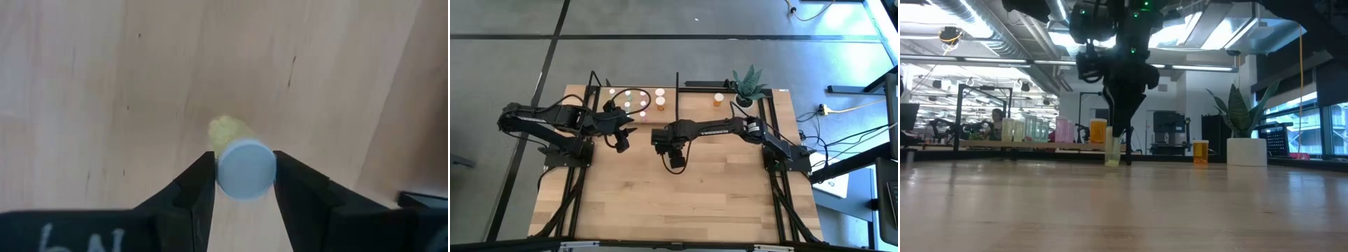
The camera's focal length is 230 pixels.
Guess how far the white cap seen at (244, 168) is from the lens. 9.2 cm.
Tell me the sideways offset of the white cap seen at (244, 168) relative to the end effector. Left: 0.2 cm.
